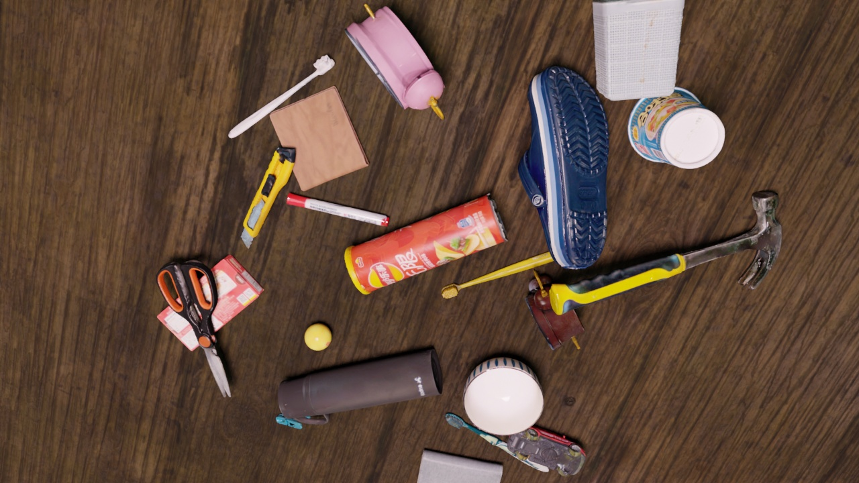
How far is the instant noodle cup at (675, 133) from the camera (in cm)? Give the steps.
Edges: (627, 129), (725, 129)
Physical span across the line of sight ≈ 11.9 cm
Span in pixels = 725 − 627 = 98 px
Focal length ≈ 620 px
Distance from the camera = focal length × physical span / span in pixels = 620 × 11.9 / 98 = 75.3 cm
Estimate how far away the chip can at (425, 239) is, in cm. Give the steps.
Edges: (349, 275), (499, 217)
Physical span across the line of sight ≈ 22.1 cm
Span in pixels = √((499 − 349)² + (275 − 217)²) = 161 px
Distance from the camera = focal length × physical span / span in pixels = 620 × 22.1 / 161 = 85.1 cm
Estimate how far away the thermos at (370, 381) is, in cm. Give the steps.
Edges: (279, 408), (440, 366)
Physical span across the line of sight ≈ 25.4 cm
Span in pixels = √((440 − 279)² + (408 − 366)²) = 166 px
Distance from the camera = focal length × physical span / span in pixels = 620 × 25.4 / 166 = 94.9 cm
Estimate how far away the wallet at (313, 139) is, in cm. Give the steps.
Edges: (301, 99), (336, 178)
Physical span across the line of sight ≈ 11.7 cm
Span in pixels = √((336 − 301)² + (178 − 99)²) = 86 px
Distance from the camera = focal length × physical span / span in pixels = 620 × 11.7 / 86 = 84.3 cm
